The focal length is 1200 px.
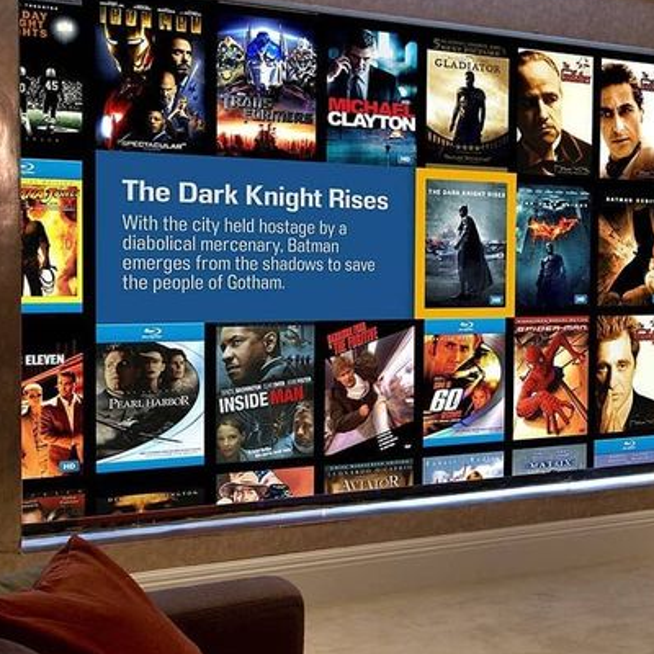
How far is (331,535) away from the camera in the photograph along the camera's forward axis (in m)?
4.70

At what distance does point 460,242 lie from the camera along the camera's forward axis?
498cm

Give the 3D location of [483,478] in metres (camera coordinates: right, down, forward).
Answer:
(0.67, 0.65, 5.11)

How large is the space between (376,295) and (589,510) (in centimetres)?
141

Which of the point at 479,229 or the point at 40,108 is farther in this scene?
the point at 479,229

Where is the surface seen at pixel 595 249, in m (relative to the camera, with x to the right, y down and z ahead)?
(1.20, -0.35, 5.27)

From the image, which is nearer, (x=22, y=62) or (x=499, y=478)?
(x=22, y=62)

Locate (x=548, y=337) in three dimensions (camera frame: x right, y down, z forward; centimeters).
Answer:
(97, 5, 520)

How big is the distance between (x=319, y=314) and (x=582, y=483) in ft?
4.98

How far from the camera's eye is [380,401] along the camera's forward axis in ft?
16.0

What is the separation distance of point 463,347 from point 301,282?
0.81m

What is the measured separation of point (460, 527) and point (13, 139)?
2330 mm

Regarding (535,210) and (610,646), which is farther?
(535,210)

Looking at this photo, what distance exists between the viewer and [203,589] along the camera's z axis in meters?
2.48

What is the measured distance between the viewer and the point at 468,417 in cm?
506

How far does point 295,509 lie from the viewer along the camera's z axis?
4.73m

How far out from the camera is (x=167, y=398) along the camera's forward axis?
4.47 metres

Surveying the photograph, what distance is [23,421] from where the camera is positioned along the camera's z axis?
13.9ft

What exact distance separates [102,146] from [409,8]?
1.33 metres

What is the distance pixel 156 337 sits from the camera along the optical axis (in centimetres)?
443

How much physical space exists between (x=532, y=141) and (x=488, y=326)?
82cm
